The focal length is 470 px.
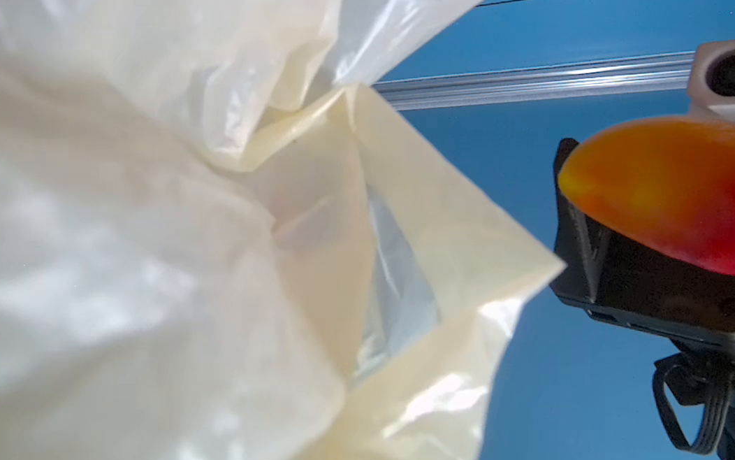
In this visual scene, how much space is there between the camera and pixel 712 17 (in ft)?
2.825

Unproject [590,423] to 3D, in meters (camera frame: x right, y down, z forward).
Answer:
(0.313, 0.262, 0.841)

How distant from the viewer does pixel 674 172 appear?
0.196 meters

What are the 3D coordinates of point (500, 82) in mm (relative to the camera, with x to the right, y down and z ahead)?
(248, -275, 984)

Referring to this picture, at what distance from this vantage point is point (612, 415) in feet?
2.763

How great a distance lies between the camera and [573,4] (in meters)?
0.826

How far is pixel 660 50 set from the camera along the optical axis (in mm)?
930

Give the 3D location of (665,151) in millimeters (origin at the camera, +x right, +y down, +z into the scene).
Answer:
(103, -28, 198)

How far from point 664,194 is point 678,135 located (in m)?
0.021

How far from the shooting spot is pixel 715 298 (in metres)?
0.249

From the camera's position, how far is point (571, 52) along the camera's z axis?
36.66 inches

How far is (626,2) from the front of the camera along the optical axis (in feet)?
2.710

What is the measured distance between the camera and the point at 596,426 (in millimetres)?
840
